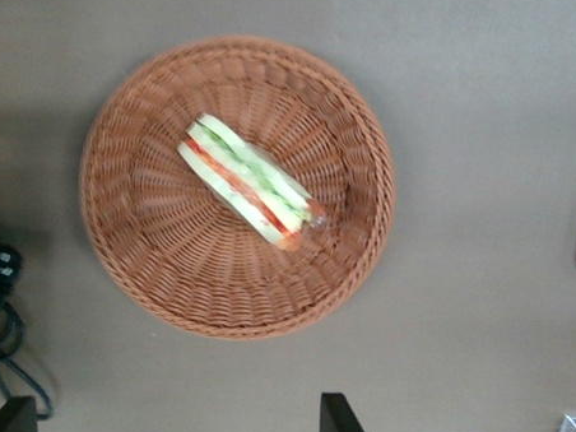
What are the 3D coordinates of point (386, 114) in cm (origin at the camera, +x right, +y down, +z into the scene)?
(9.7, -10.1, 49.7)

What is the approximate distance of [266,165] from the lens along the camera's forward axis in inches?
16.56

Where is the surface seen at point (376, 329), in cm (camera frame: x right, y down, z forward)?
(9.9, 12.7, 56.6)

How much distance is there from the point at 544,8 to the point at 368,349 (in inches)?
15.31

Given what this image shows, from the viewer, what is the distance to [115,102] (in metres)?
0.436

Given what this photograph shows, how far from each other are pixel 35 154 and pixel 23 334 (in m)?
0.207

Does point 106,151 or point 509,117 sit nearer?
point 106,151

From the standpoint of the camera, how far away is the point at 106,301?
0.537m

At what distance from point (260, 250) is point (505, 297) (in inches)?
10.89

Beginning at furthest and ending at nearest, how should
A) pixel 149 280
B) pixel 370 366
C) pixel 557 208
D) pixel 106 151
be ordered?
1. pixel 370 366
2. pixel 557 208
3. pixel 149 280
4. pixel 106 151

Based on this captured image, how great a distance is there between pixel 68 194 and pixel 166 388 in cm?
25.3

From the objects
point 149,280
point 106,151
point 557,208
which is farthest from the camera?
point 557,208

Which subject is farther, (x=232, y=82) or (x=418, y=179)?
(x=418, y=179)

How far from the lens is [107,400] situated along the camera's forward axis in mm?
575

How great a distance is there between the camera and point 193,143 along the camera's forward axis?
451mm

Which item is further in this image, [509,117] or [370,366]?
[370,366]

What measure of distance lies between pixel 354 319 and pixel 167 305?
8.23 inches

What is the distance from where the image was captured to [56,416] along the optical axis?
0.578 metres

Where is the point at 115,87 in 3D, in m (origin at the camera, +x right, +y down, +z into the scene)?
(-0.170, -0.127, 0.473)

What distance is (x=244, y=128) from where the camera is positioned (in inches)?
18.81

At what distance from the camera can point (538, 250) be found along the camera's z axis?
55.0cm

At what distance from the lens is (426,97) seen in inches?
19.49

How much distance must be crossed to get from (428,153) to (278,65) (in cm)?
18.0
